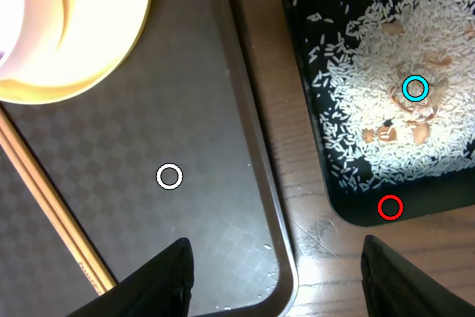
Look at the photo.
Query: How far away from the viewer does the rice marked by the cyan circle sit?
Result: about 20.1 centimetres
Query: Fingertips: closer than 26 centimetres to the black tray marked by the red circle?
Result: yes
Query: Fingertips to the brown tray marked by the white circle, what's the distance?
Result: about 15.7 centimetres
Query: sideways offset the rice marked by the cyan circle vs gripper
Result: right: 10.1 centimetres
